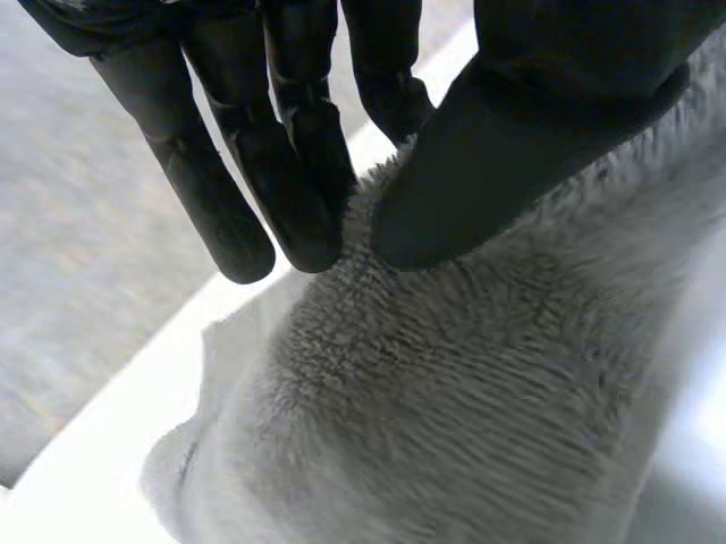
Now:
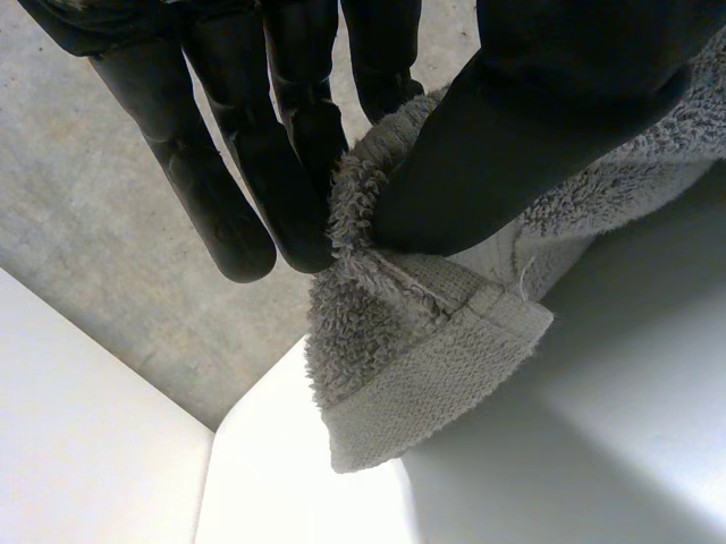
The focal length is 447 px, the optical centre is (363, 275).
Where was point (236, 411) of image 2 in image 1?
[40, 461]
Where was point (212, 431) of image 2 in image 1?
[7, 487]
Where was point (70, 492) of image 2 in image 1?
out of view
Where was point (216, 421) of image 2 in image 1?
[12, 475]
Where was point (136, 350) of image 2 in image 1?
out of view
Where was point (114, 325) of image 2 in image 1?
out of view
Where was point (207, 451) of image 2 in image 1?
out of view
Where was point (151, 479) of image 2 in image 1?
out of view
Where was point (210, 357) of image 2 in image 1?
[4, 401]
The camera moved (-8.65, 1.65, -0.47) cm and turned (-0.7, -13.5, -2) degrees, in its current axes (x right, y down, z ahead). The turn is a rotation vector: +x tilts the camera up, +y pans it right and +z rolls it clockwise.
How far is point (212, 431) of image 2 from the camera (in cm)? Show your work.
Match in image 1: (7, 487)
Lens distortion: small
Corrected for the turn = (7, 487) rotated by (0.7, 13.5, 2) degrees = (150, 443)
Shift in x = 150 - 212 = -62 px
Pixels from centre = 150 - 363 = -213 px
Depth = (focal length · move right - pixels from centre · move ahead) / shift = (447 · (-8.65) - (-213) · (-0.47)) / (-62) = (-3866.55 - 100.11) / (-62) = -3966.66 / (-62) = 64.0 cm
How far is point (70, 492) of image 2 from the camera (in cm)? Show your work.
Match in image 1: out of view, so can't triangulate
Estimated depth ≈ 37.0 cm
